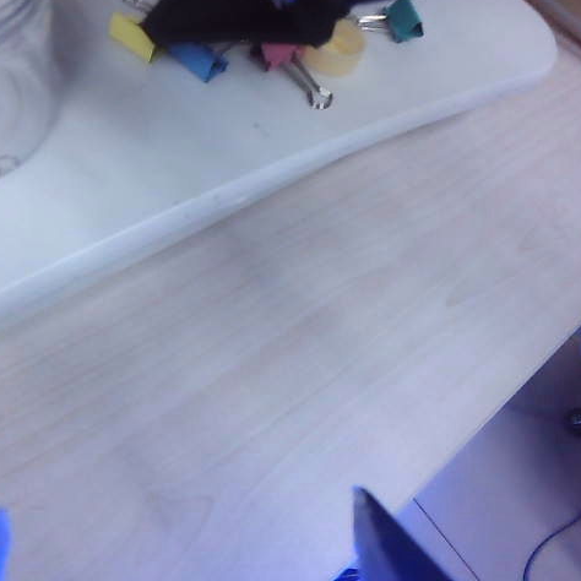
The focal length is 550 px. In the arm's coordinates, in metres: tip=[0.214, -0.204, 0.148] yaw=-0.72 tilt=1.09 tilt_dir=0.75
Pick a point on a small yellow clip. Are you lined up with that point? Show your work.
Small yellow clip: at (126, 30)
Spot straight below the gripper: below the picture
Gap right in the picture ≈ -0.032 m
Gap up in the picture ≈ 0.226 m
Picture right, in the arm's axes = (cos(yaw), sin(yaw)) = (cos(-0.72), sin(-0.72)) = (0.752, -0.659)
Picture up, in the arm's axes = (-sin(yaw), cos(yaw)) = (0.659, 0.752)
Move = gap right × picture right + gap up × picture up = -0.032 × (0.752, -0.659) + 0.226 × (0.659, 0.752) = (0.125, 0.191) m
Target = tip + move = (0.214, -0.204) + (0.125, 0.191) = (0.339, -0.013) m
Distance to move = √(0.125² + 0.191²) = 0.228 m
Lined up (within 0.02 m)? 0.228 ≥ 0.02, so no
